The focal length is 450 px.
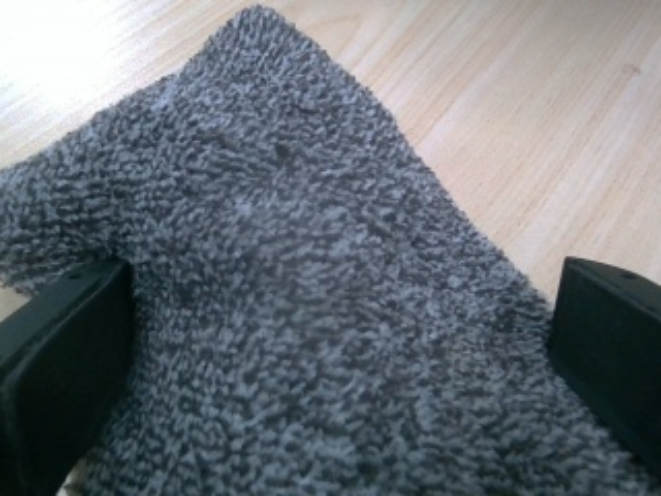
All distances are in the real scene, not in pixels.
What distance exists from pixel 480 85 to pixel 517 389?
107 mm

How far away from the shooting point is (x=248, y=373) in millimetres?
72

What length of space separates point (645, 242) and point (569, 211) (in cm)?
2.1

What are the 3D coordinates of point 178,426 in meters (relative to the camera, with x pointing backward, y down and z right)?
(-0.070, 0.029, -0.024)

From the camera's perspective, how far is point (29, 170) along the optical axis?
0.256ft

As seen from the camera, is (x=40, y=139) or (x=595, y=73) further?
(x=595, y=73)

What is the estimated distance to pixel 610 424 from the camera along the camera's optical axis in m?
0.08

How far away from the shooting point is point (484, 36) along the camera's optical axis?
16.4 cm

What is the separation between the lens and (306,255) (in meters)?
0.08

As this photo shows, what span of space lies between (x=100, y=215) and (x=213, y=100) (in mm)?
31

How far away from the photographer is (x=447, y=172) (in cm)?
13.3

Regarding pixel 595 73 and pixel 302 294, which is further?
pixel 595 73

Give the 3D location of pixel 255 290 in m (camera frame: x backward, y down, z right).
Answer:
(-0.079, 0.007, -0.013)

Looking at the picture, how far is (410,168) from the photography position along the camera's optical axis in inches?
3.95

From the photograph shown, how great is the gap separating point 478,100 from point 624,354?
98mm

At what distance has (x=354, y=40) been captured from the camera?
158mm
